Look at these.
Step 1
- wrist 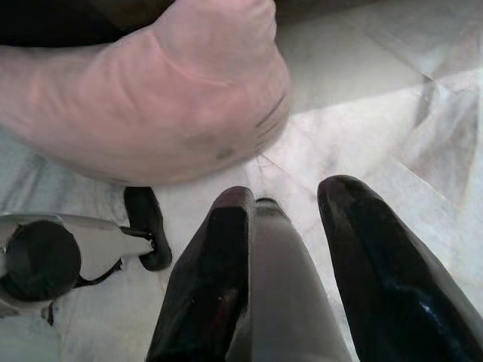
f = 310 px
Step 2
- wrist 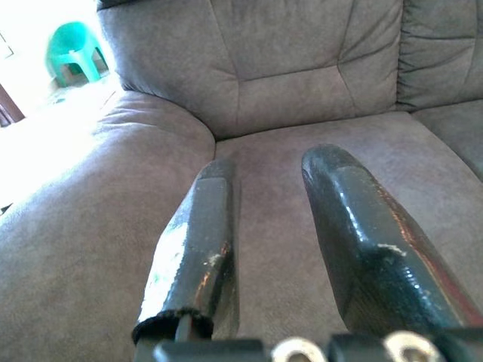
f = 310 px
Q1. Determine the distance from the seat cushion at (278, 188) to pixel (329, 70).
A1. 322 mm

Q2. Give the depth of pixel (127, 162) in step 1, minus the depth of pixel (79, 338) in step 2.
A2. 151 mm

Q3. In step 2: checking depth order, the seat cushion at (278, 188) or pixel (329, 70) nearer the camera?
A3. The seat cushion at (278, 188)

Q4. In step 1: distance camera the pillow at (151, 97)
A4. 384 mm

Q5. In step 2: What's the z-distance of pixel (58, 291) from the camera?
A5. 328 mm

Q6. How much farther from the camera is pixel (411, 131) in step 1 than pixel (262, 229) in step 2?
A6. 137 mm

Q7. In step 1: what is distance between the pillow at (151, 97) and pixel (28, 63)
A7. 146 mm

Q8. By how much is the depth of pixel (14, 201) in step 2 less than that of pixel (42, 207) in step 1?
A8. 222 mm

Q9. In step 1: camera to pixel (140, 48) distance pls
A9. 348 mm

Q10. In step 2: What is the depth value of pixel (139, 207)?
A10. 441 mm

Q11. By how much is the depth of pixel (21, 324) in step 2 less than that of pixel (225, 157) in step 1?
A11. 238 mm

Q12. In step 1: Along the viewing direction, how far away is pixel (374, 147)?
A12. 618 mm

